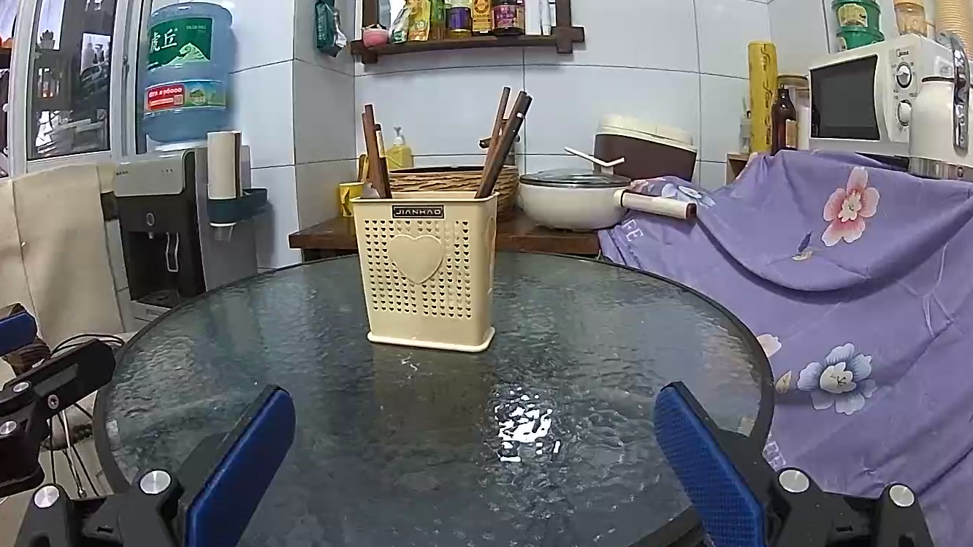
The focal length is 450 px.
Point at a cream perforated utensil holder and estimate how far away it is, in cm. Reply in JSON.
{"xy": [426, 250], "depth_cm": 43.4}
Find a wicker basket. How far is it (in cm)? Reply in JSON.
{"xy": [422, 178], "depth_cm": 106.8}
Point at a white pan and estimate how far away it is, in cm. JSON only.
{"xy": [556, 198], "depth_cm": 101.2}
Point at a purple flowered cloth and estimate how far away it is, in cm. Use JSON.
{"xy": [820, 270], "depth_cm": 62.3}
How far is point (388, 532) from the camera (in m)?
0.218
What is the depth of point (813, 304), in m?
0.606
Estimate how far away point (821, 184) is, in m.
0.741
